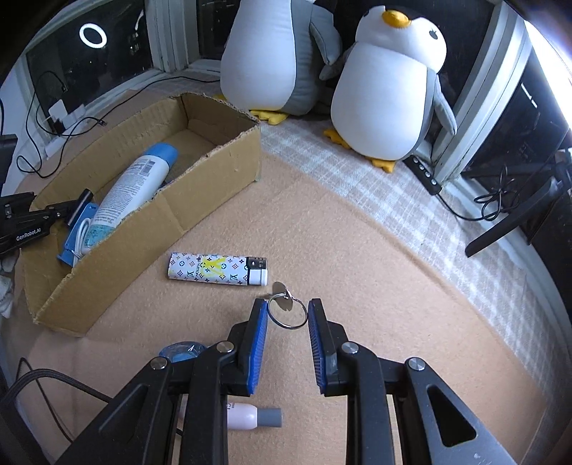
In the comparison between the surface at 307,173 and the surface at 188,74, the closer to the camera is the surface at 307,173.
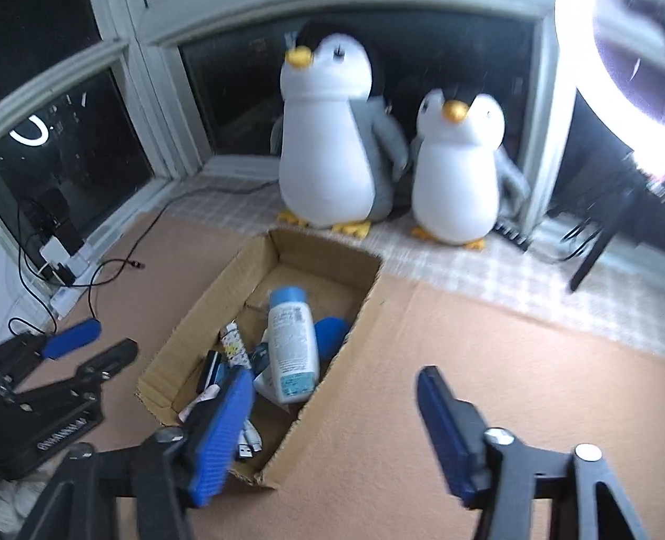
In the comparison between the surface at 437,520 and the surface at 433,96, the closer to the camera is the surface at 437,520.
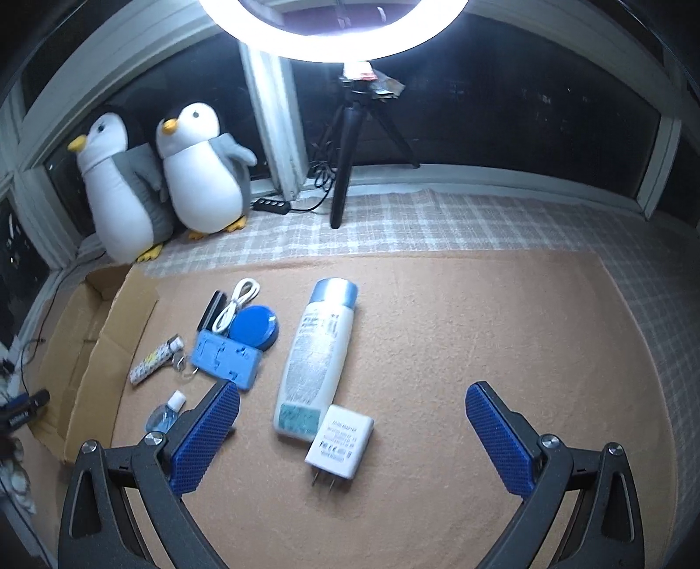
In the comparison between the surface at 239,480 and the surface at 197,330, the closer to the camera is the surface at 239,480.
